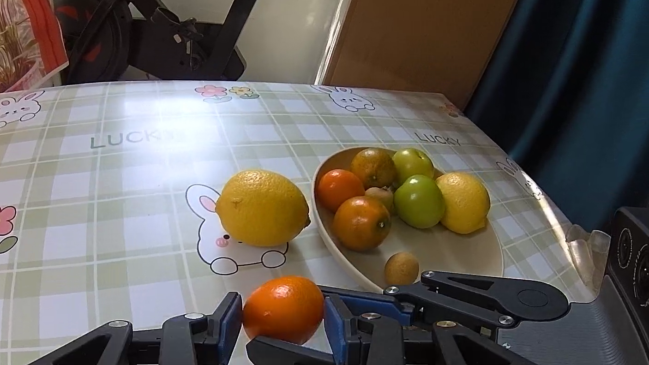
Query: Which horizontal direction in the frame leads the big lemon at x=261, y=208 to the green fruit at x=417, y=200?
Result: right
Query: is the big lemon at x=261, y=208 too wide for a gripper opening of 1 inch?
Result: yes
Query: Toward the big lemon at x=261, y=208: must the beige plate at x=438, y=248 shift left or right in the frame?
Result: left
